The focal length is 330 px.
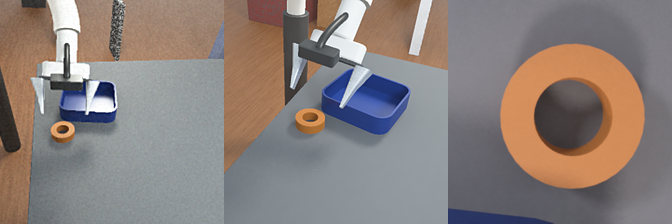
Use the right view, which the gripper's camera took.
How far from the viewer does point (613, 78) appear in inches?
5.26

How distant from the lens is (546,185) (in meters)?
0.15

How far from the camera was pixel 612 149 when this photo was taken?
13.5 cm

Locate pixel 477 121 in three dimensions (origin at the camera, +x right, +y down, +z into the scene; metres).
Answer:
(-0.037, 0.004, 0.149)

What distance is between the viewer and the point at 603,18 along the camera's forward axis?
151mm

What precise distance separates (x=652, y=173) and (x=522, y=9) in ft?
0.32

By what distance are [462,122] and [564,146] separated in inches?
1.88

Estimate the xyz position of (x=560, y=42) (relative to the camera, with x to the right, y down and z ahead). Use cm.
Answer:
(0.0, -3.2, 15.0)

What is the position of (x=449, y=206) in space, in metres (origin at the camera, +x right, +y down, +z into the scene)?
(-0.050, 0.043, 0.150)

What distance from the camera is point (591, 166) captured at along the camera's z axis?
5.30 inches

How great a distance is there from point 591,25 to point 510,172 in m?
0.08

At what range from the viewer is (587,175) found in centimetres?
13.5

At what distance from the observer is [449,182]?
0.491ft

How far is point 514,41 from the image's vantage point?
0.488ft

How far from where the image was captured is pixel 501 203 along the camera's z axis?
0.15 m
